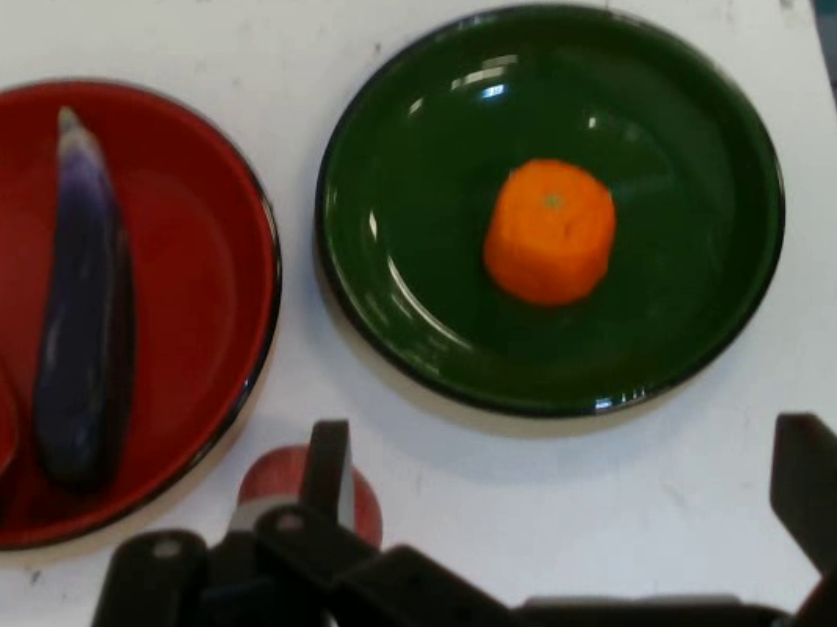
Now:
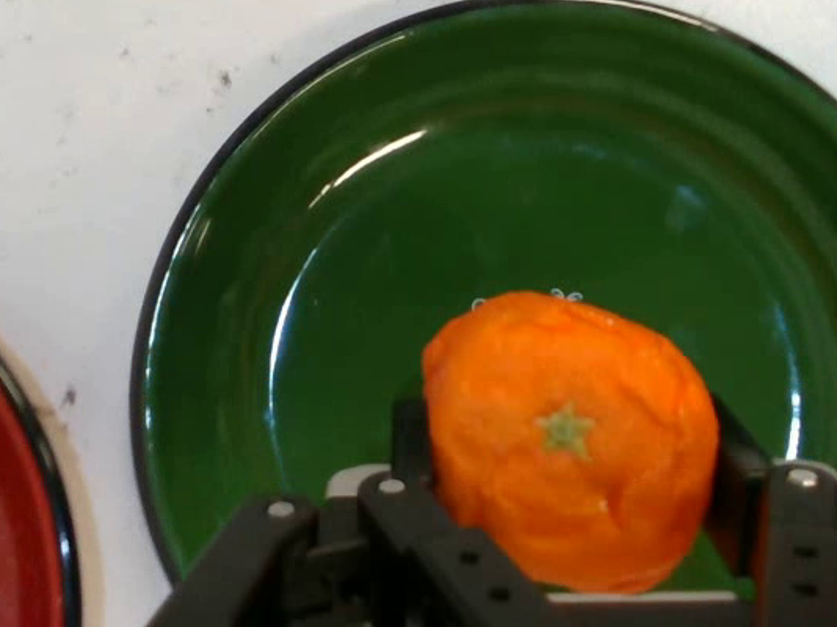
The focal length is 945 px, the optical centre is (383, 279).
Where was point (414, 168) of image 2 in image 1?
[481, 99]
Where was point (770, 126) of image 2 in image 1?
[682, 84]
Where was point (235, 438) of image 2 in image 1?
[367, 228]
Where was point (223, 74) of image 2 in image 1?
[376, 45]
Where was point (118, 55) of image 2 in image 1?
[315, 30]
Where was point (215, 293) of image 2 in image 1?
[364, 149]
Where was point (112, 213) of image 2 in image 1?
[304, 112]
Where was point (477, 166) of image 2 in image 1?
[518, 101]
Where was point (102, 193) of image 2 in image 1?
[299, 102]
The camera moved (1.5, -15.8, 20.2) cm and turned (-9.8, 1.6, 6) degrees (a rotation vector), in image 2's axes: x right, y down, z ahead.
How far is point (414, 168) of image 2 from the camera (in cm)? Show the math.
Same point in image 1: (481, 99)
Lens distortion: small
Corrected for the turn = (481, 99) rotated by (9.8, -1.6, -6) degrees = (430, -84)
Parallax in y = -84 - 168 = -252 px
Pixels from centre = -84 - 279 = -363 px
Depth = (focal length * move down - pixels from centre * move ahead) / parallax = (945 * (-15.8) - (-363) * 20.2) / (-252) = (-14931 - (-7332.6)) / (-252) = -7598.4 / (-252) = 30.2 cm
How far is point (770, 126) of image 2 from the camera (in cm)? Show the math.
Same point in image 1: (682, 84)
Lens distortion: small
Corrected for the turn = (682, 84) rotated by (9.8, -1.6, -6) degrees = (637, -121)
Parallax in y = -121 - 126 = -247 px
Pixels from centre = -121 - 279 = -400 px
Depth = (focal length * move down - pixels from centre * move ahead) / parallax = (945 * (-15.8) - (-400) * 20.2) / (-247) = (-14931 - (-8080)) / (-247) = -6851 / (-247) = 27.7 cm
